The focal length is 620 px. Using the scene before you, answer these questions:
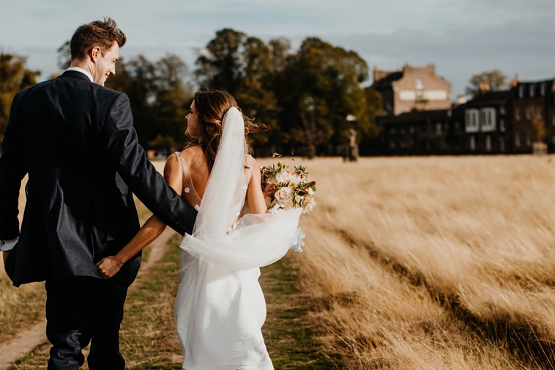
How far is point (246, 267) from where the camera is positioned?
3.29m

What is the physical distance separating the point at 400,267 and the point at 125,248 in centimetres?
609

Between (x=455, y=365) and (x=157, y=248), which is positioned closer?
(x=455, y=365)

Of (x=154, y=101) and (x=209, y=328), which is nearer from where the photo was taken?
(x=209, y=328)

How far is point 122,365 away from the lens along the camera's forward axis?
10.6 feet

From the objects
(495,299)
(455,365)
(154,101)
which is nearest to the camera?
(455,365)

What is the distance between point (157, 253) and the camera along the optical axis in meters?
11.7

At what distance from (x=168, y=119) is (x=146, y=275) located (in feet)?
197

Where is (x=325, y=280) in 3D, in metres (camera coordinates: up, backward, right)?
(-1.20, -7.76, 0.60)

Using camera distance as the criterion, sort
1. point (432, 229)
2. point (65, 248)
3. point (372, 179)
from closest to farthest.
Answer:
point (65, 248) < point (432, 229) < point (372, 179)

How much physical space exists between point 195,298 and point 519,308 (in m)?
3.69

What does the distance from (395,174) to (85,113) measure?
2418cm

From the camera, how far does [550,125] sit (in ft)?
234

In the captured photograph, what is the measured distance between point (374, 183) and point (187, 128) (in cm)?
1929

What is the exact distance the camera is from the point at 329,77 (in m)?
59.3

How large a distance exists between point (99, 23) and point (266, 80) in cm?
5893

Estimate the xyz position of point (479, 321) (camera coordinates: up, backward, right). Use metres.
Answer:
(-1.31, -6.02, 1.92)

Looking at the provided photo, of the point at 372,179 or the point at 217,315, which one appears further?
the point at 372,179

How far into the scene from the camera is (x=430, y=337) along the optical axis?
543 cm

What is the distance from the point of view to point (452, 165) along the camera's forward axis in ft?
107

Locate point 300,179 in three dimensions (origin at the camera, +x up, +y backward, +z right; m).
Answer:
(0.03, -3.81, 0.14)

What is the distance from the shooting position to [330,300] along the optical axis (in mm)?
7119

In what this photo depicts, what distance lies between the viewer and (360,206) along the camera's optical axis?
15729mm
